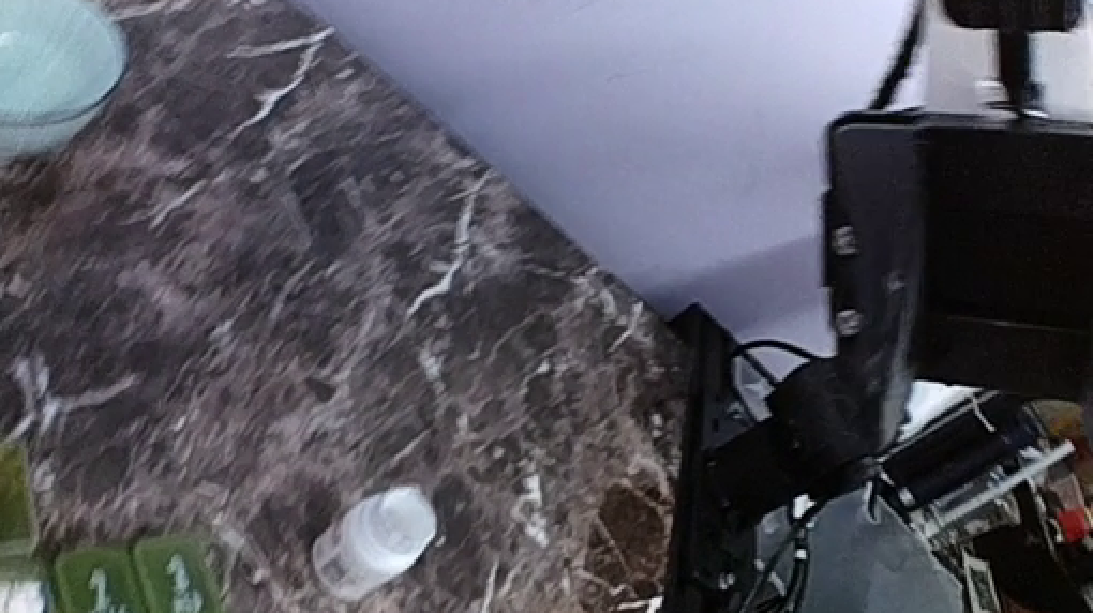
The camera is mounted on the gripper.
Does the small white bottle fit in 2 cm of space side to side?
[A] No
[B] Yes
[A] No
